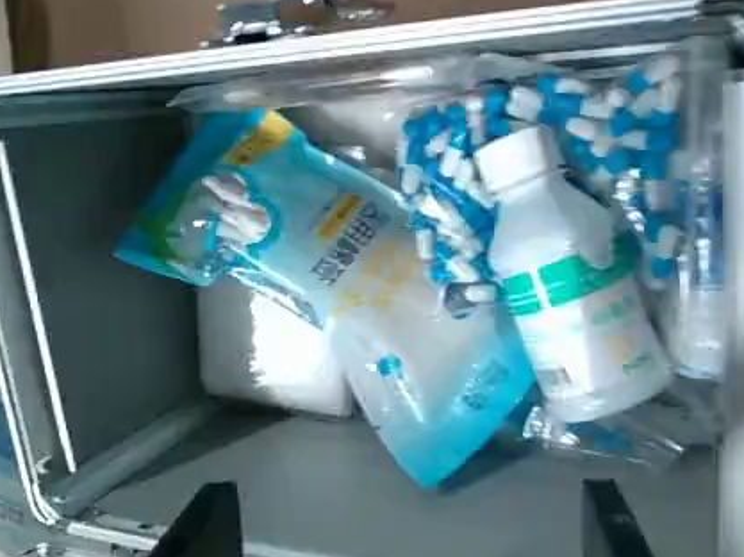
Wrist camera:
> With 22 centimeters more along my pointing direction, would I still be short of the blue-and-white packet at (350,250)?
no
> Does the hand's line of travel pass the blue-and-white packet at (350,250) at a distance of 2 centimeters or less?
no
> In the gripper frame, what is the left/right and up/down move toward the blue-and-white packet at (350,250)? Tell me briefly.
Shift 3.2 centimeters to the left and 4.2 centimeters up.
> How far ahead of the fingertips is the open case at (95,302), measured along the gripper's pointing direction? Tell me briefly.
Estimated 11.5 centimeters.
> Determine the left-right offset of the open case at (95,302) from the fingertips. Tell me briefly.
Around 13.1 centimeters to the left.
